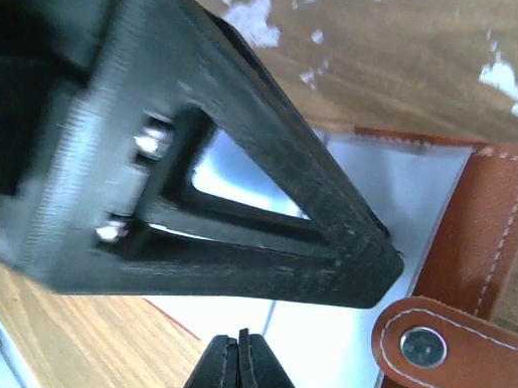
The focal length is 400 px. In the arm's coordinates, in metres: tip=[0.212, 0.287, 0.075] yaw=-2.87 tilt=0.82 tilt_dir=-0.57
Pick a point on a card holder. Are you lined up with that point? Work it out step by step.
Card holder: at (495, 375)
Going straight down, the gripper lands at: (337, 324)
Offset right in the image ≈ 0.051 m
Offset up in the image ≈ -0.004 m
Image right, in the arm's axes = (cos(yaw), sin(yaw)) = (cos(-2.87), sin(-2.87)) = (-0.963, -0.268)
Image up, in the arm's axes = (-sin(yaw), cos(yaw)) = (0.268, -0.963)
Move = offset right × image right + offset up × image up = 0.051 × (-0.963, -0.268) + (-0.004) × (0.268, -0.963) = (-0.050, -0.010) m
Target = tip + move = (0.212, 0.287) + (-0.050, -0.010) = (0.162, 0.277) m
Length of the move = √((-0.050)² + (-0.010)²) = 0.051 m
Lined up (within 0.02 m)? 0.051 ≥ 0.02, so no
